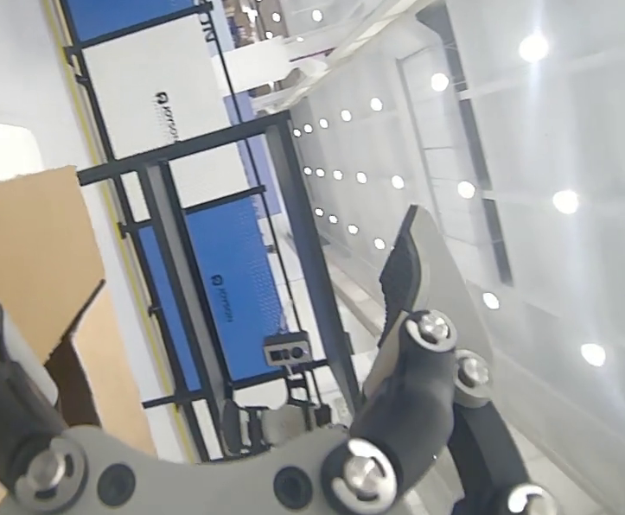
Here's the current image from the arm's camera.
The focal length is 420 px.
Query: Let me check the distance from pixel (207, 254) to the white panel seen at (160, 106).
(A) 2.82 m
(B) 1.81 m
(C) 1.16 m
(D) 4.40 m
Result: (C)
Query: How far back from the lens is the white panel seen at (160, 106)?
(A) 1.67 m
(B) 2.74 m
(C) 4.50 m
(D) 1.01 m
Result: (B)
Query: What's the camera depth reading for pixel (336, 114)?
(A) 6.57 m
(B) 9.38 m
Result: (A)
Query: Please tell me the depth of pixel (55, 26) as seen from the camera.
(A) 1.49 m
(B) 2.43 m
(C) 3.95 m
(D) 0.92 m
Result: (B)
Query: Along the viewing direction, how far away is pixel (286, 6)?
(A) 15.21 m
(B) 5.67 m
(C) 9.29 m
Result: (B)
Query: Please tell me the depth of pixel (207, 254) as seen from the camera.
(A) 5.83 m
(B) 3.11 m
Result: (B)
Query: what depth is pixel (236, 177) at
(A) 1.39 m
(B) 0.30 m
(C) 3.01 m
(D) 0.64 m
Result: (C)
